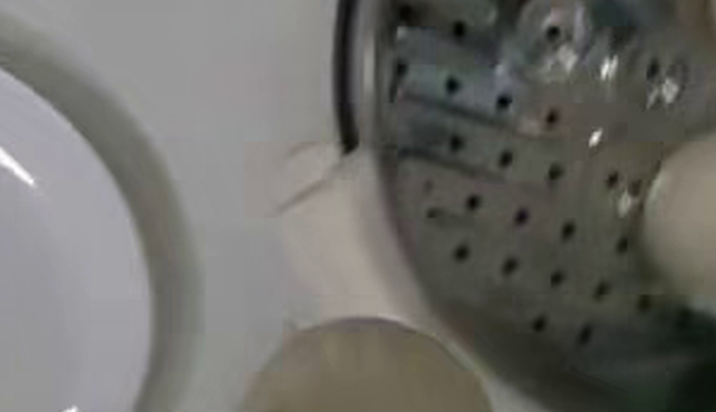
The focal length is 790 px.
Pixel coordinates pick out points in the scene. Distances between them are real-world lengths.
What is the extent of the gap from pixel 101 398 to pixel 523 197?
28.9 cm

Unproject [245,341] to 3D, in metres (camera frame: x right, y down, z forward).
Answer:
(-0.074, 0.089, 0.506)

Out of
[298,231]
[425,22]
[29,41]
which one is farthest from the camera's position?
[29,41]

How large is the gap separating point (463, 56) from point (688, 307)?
0.554 feet

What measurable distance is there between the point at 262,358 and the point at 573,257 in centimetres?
22.7

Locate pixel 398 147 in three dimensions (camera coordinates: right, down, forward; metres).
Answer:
(0.017, -0.025, 0.350)

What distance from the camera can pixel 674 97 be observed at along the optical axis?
0.37 metres

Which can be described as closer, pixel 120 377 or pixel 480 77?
pixel 480 77

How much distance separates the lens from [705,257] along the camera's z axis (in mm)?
347

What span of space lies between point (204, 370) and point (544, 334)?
232mm

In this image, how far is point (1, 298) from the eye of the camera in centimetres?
46.7

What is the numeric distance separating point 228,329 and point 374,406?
11.59 inches

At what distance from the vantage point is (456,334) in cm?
29.6

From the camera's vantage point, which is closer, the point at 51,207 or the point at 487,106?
the point at 487,106

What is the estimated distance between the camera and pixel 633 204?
37.4cm

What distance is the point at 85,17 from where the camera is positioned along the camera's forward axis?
45.4 cm

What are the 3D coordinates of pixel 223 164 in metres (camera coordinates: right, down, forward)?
(-0.083, -0.025, 0.483)

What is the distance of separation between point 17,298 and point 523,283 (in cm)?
30.2

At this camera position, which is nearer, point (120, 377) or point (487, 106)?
point (487, 106)

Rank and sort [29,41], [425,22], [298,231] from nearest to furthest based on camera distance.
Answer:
1. [298,231]
2. [425,22]
3. [29,41]

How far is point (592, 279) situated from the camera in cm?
37.9

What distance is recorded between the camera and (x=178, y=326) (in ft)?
1.63

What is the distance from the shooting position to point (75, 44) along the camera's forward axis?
17.94 inches
